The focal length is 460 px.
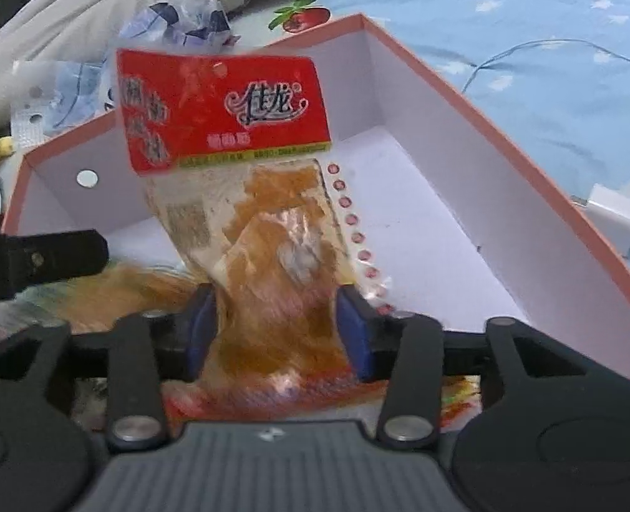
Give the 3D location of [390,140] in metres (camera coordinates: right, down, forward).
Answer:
(0.069, -0.103, 0.405)

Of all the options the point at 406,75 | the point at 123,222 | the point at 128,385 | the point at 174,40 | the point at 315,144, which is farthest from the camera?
the point at 174,40

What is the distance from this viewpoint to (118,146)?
1.153ft

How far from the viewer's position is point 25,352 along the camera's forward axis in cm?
7.7

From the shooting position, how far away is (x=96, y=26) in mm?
566

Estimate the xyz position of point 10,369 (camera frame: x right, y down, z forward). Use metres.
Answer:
(-0.057, 0.024, 0.073)

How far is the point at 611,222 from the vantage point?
0.902 feet

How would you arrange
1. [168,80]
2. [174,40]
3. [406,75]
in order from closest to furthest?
[168,80]
[406,75]
[174,40]

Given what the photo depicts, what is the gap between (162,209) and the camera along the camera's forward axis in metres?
0.15

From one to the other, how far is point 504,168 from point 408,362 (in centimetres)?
18.5

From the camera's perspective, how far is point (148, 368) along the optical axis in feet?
0.24

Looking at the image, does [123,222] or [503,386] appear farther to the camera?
[123,222]

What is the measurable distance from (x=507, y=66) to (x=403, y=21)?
16.1 cm

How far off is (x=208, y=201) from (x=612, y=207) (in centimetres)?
27.1

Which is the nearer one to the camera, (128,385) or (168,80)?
(128,385)

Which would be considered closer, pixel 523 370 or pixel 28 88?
pixel 523 370

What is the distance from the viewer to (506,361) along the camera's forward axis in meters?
0.08

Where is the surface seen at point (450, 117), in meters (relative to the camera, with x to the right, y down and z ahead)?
(0.085, -0.083, 0.271)

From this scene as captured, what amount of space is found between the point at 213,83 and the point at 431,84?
0.565 feet

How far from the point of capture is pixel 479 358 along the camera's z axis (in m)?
0.09

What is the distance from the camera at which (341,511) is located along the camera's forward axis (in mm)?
47

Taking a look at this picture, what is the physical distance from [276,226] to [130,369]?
0.294 ft

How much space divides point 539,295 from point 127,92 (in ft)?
0.78
